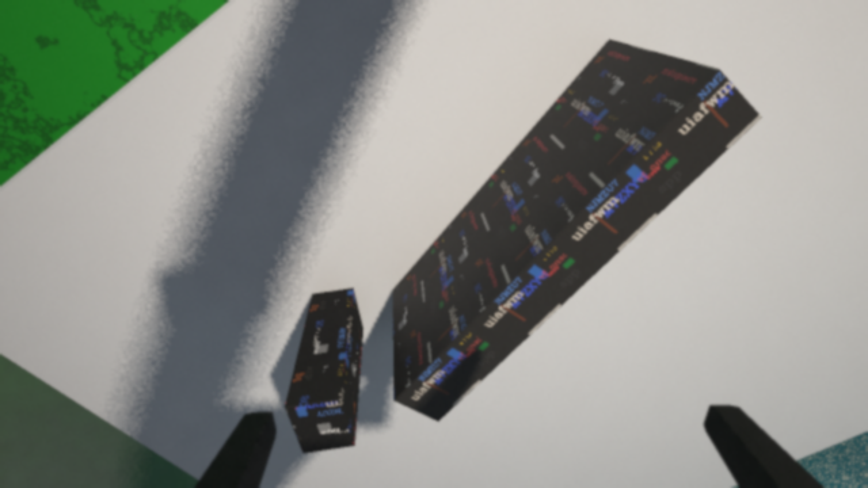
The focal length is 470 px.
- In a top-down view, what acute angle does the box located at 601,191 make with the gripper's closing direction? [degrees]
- approx. 51°
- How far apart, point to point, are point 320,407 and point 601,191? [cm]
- approx. 17.3 centimeters
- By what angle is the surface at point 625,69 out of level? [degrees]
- approx. 90°
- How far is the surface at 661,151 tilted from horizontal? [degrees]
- approx. 0°
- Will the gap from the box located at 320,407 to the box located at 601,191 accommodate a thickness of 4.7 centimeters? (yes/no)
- no
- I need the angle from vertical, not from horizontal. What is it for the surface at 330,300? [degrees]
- approx. 0°
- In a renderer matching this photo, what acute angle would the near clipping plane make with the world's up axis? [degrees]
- approx. 60°
